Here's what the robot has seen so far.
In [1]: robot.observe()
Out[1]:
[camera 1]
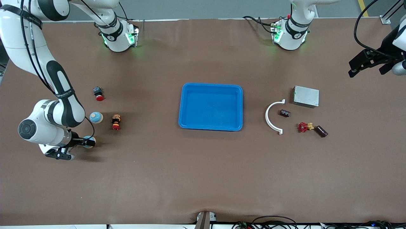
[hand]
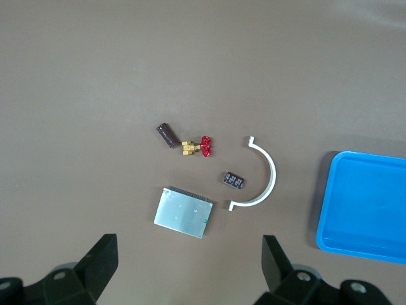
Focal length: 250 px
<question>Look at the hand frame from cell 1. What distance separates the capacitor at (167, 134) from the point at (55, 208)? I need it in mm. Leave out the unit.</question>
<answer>382</answer>
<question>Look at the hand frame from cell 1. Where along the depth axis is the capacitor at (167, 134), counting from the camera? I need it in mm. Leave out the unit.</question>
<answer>619</answer>
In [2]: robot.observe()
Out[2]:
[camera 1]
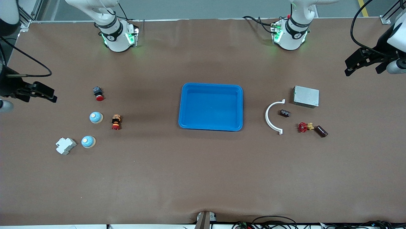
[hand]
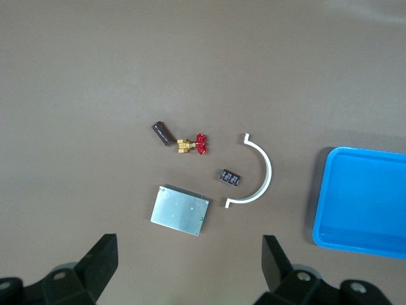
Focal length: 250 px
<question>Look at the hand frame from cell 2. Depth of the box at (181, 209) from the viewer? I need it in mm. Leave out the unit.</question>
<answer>624</answer>
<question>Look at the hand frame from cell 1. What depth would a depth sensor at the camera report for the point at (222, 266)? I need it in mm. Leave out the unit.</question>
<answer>674</answer>
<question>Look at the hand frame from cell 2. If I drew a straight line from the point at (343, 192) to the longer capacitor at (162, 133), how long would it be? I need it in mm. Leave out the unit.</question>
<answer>492</answer>
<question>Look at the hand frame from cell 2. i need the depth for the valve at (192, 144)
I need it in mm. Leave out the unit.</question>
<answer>623</answer>
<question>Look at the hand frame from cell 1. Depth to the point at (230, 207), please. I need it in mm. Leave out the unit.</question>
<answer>630</answer>
